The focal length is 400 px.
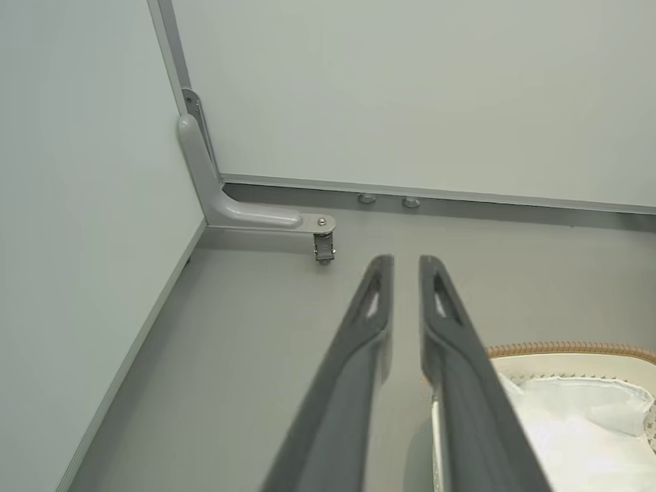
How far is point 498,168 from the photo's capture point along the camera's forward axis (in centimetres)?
67.7

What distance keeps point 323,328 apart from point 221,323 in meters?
0.15

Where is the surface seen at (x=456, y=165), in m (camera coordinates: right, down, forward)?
(0.231, -0.147, 0.685)

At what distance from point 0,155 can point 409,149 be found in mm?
534

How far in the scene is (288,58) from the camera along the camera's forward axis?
0.61 metres

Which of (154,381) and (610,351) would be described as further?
(154,381)

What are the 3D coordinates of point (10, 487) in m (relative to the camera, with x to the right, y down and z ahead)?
(-0.253, 0.194, 0.343)

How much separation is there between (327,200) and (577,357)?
1.834 feet

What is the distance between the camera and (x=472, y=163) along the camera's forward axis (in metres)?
0.68

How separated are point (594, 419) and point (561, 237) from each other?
1.332 feet

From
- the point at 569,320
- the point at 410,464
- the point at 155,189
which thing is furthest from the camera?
the point at 569,320

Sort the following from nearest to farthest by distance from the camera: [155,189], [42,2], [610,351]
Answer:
[42,2] → [610,351] → [155,189]

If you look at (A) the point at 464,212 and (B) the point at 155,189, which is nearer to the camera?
(B) the point at 155,189

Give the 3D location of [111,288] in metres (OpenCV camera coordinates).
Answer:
(-0.228, 0.046, 0.458)

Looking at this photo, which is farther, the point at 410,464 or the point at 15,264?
the point at 410,464

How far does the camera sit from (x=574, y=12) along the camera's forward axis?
19.54 inches

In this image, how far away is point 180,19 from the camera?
595 mm

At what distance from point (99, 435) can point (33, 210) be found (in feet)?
1.02

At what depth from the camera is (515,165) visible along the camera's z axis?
0.67m

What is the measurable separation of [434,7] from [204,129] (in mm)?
414

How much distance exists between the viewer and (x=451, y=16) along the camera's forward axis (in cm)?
53.0

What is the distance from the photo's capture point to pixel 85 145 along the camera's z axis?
1.324ft

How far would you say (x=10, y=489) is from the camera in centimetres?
34.3
